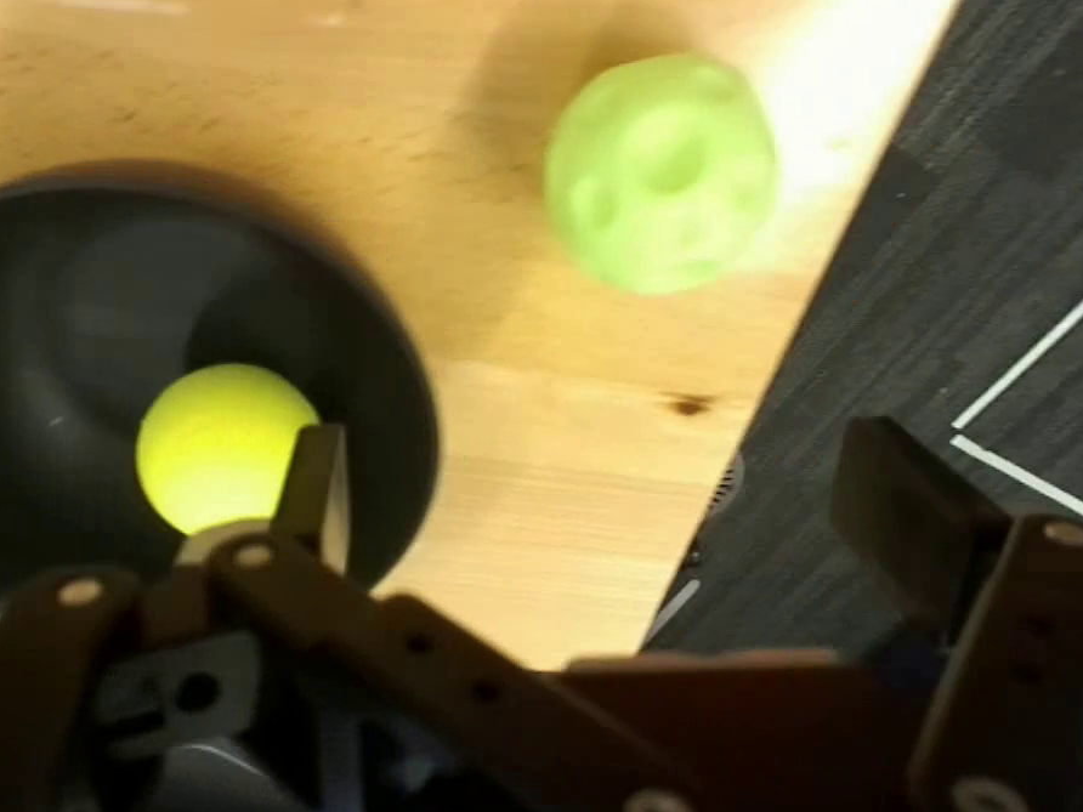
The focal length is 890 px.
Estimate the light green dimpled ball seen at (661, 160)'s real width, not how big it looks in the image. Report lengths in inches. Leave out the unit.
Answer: 2.5
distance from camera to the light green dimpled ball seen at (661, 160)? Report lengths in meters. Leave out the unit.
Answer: 0.244
